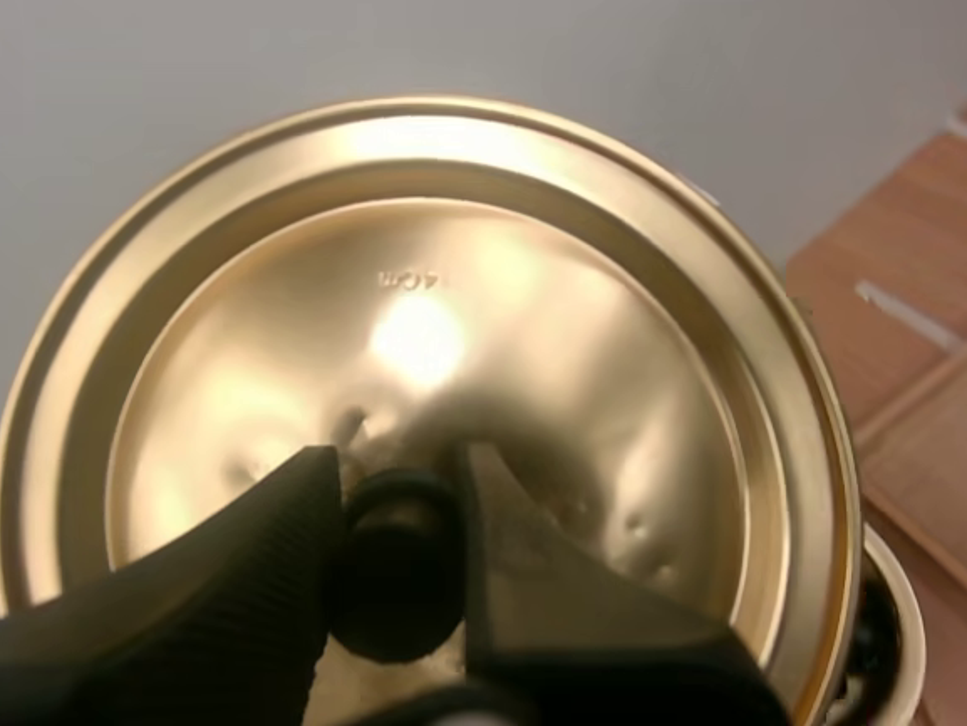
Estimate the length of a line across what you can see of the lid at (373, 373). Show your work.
True size ≈ 16.0 cm
Endpoints: (41, 327), (847, 440)
Size in the image = √((847 − 41)² + (440 − 327)²) = 814 px
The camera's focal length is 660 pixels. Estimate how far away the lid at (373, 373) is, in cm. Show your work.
Distance = focal length × true size ÷ size in the image = 660 × 16.0 ÷ 814 = 13.0 cm
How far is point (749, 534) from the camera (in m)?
0.133
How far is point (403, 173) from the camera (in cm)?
13.2
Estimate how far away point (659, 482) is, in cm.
13.5
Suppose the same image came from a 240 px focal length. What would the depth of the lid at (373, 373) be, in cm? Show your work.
Distance = focal length × true size ÷ size in the image = 240 × 16.0 ÷ 814 = 4.7 cm
